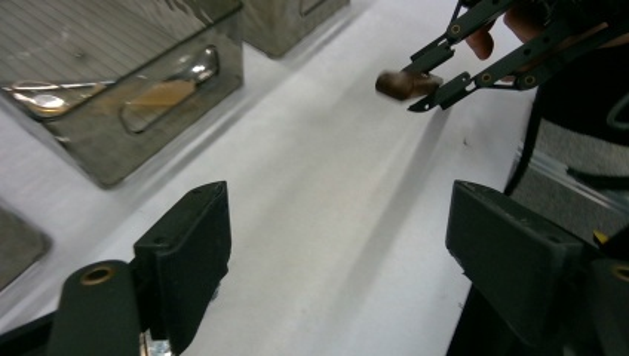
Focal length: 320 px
the surface at (319, 43) distance to camera ... 34 cm
point-to-point distance the surface at (319, 43)–the surface at (318, 70) ... 4 cm
closer to camera (the surface at (407, 42) vs the surface at (101, 43)) ... the surface at (101, 43)
